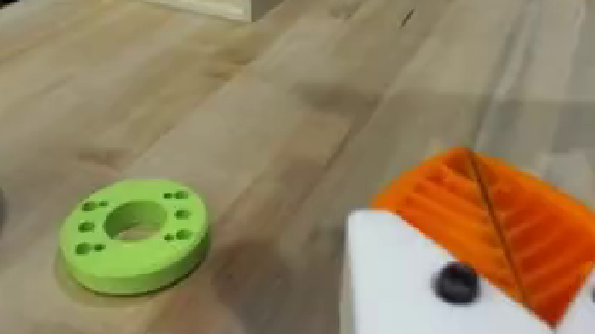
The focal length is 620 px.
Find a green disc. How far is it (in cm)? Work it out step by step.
Location: (132, 234)
Edge pixels: (60, 236), (207, 236)
Apparent span = 207 − 60 = 147 px
Physical span ≈ 8.7 cm
Distance from the camera = focal length × physical span ÷ apparent span = 620 × 8.7 ÷ 147 = 36.7 cm
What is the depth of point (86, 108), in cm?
52.8
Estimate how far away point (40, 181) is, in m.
0.45
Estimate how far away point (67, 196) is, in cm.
43.1
